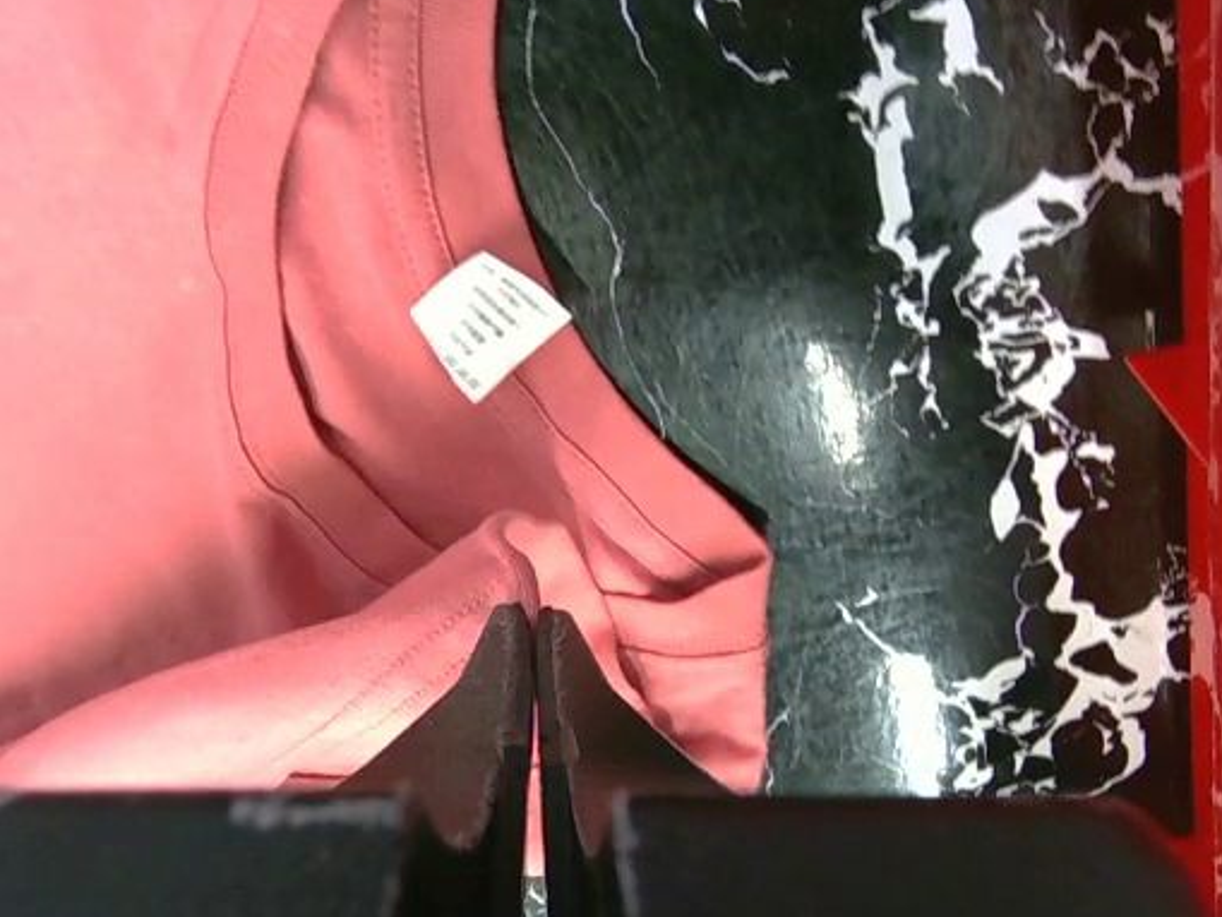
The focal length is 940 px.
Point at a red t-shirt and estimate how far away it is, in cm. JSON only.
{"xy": [142, 505], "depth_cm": 26.6}
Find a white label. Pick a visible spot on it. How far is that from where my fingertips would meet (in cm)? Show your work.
Where the fingertips would meet: at (533, 632), depth ≈ 14.9 cm
White label: at (483, 318), depth ≈ 21.6 cm
Forward = object depth − fingertip depth = 21.6 − 14.9 = 6.7 cm
Right of the fingertips ≈ -1.2 cm
Down from the fingertips ≈ -6.3 cm
Distance = √(forward² + right² + down²) = √(6.7² + (-1.2)² + (-6.3)²) = 9.3 cm
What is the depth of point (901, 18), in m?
0.176
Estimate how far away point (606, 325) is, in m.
0.218
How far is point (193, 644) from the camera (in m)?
0.291
